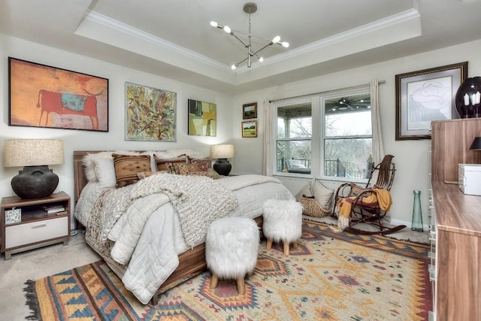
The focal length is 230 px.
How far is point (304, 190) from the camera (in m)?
4.211
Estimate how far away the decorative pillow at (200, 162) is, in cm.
372.3
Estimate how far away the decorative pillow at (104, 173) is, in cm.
283.6
